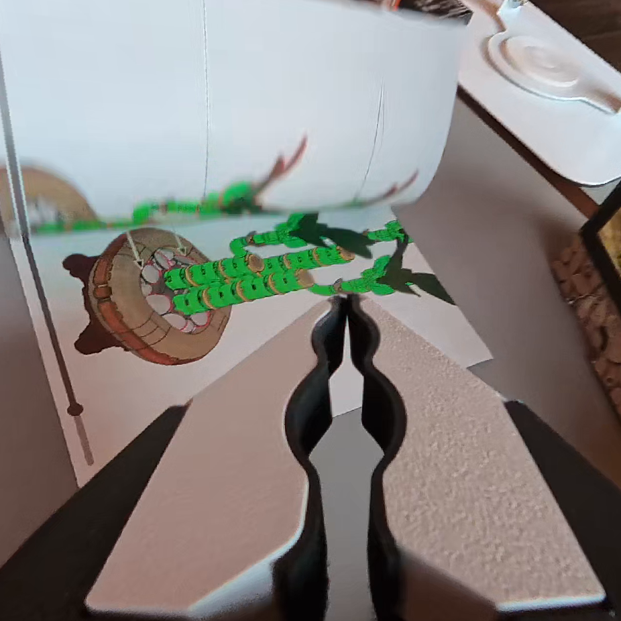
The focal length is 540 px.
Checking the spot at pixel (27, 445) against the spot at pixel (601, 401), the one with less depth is the spot at pixel (27, 445).
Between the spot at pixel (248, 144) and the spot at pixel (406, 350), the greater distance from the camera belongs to the spot at pixel (248, 144).
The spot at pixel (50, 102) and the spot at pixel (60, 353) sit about 0.086 m from each other.
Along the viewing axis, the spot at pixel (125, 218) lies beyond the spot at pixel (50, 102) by 0.043 m.
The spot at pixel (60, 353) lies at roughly 0.208 m from the camera.
